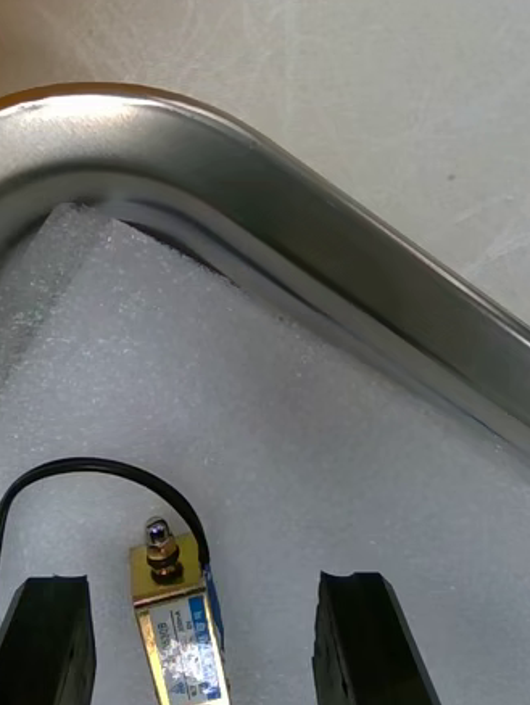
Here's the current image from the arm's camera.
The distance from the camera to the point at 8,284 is 10.9cm.
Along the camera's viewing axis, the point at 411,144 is 11.7cm out.
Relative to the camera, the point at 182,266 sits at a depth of 11.3cm.
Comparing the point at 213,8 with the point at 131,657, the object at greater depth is the point at 131,657.
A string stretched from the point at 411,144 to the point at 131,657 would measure 11.9cm.
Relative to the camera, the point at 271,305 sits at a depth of 11.8cm.
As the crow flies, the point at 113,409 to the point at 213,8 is 7.5cm.
